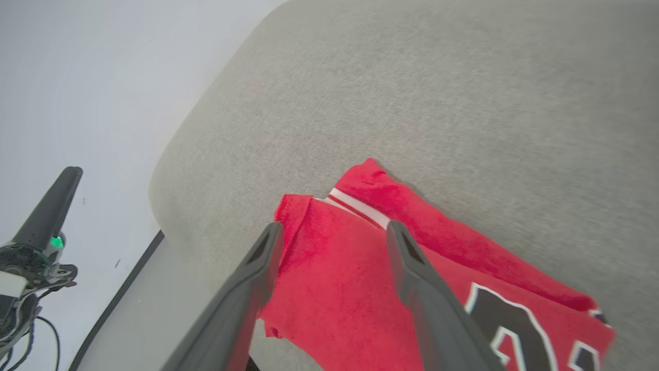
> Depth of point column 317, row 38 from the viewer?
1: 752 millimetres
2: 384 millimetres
2: 384 millimetres
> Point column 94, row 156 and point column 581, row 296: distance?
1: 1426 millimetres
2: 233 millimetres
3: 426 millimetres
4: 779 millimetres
4: 779 millimetres
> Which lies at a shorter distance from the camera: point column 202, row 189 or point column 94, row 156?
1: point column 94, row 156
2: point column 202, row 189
2: point column 202, row 189
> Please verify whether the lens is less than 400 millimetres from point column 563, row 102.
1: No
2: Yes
2: Yes
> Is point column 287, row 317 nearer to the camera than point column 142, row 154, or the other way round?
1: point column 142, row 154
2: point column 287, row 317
2: point column 287, row 317
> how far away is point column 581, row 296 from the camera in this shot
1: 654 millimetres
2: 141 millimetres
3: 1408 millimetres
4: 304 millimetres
2: 141 millimetres
